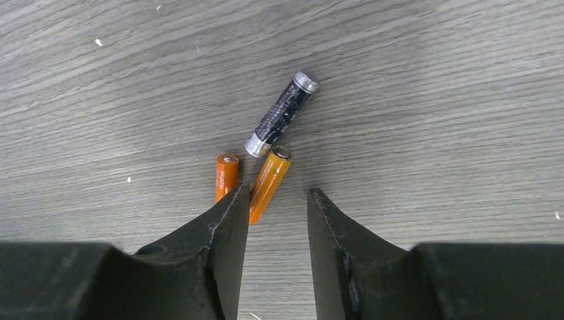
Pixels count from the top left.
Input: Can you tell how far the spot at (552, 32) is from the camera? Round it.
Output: 10 cm.
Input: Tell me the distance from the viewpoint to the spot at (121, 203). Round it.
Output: 19 cm.
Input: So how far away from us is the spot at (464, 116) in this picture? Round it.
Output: 12 cm.
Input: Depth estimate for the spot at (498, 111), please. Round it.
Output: 12 cm.
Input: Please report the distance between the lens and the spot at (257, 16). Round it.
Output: 12 cm.
